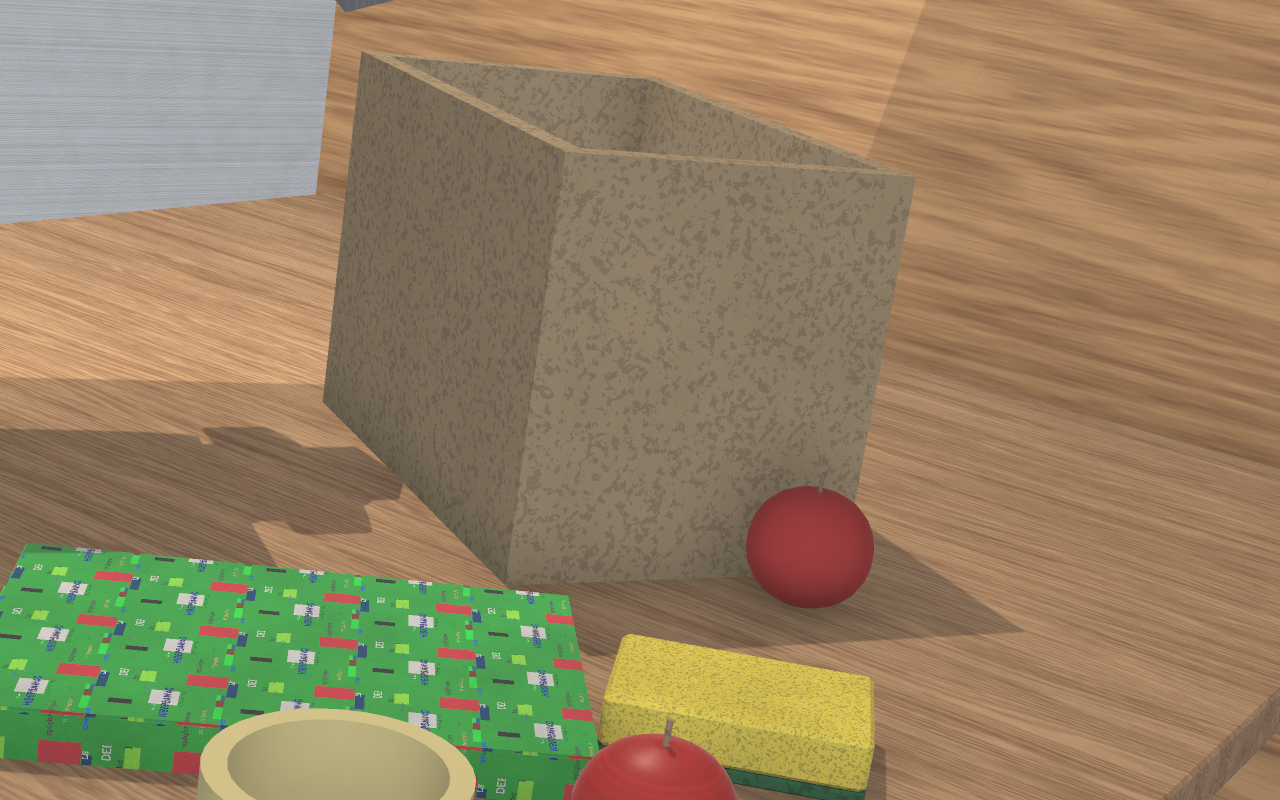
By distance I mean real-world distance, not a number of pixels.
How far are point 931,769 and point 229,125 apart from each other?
12.938ft

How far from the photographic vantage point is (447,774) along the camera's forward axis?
2.312 feet

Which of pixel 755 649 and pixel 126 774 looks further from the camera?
pixel 755 649

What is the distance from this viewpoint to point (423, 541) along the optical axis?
105.4 centimetres

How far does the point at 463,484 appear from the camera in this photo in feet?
3.477

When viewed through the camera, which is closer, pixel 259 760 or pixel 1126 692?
pixel 259 760

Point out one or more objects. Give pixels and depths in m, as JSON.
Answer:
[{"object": "sponge", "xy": [747, 715], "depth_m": 0.833}]

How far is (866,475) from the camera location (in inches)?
50.65

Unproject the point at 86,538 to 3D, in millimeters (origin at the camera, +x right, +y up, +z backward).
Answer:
(-270, -68, -988)

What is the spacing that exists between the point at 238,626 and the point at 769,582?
28.8 centimetres

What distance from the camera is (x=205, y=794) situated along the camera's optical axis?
2.199 ft

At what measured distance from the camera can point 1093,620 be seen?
109.0 cm

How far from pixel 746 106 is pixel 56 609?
925 millimetres

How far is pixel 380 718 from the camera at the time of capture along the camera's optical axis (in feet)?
2.410

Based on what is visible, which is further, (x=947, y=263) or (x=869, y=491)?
(x=947, y=263)

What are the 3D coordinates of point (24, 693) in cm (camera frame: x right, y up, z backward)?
(-23.5, -11.2, -77.1)

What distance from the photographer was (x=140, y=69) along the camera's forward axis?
4386 mm

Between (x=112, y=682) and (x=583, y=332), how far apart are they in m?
0.301
